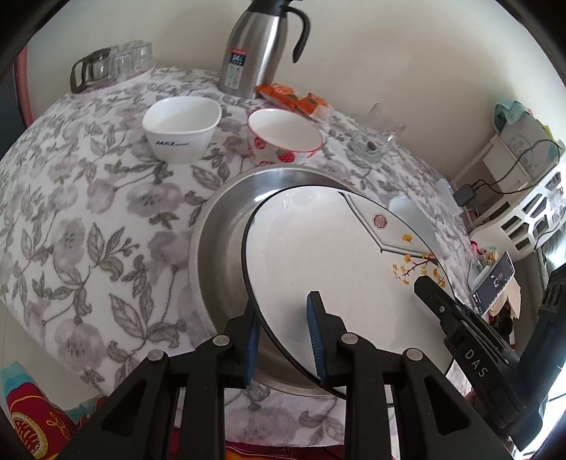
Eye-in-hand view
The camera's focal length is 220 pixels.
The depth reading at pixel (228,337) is 0.079 m.
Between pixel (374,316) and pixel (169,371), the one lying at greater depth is pixel (374,316).
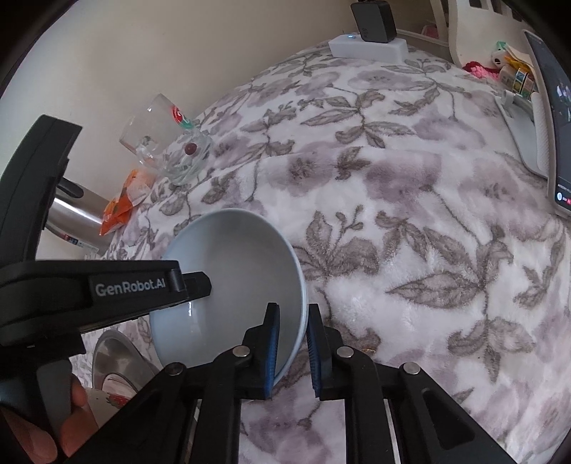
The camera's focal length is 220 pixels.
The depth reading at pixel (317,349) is 0.079 m.
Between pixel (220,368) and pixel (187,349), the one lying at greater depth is pixel (187,349).
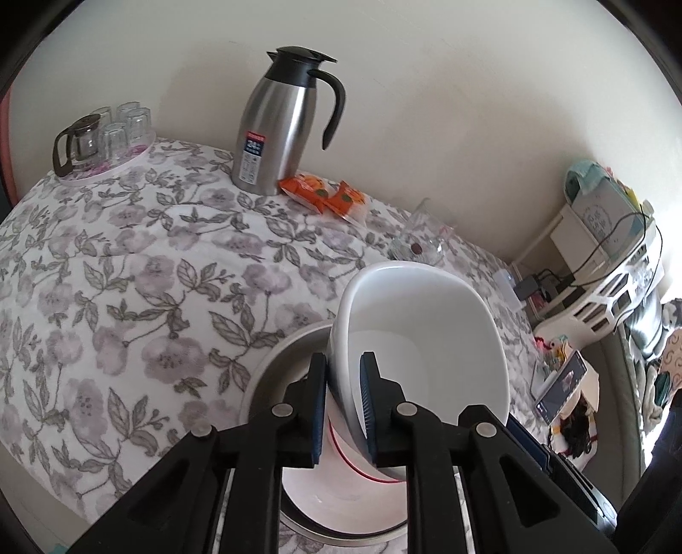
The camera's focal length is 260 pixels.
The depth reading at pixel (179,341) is 0.254 m.
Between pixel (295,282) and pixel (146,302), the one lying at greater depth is pixel (295,282).
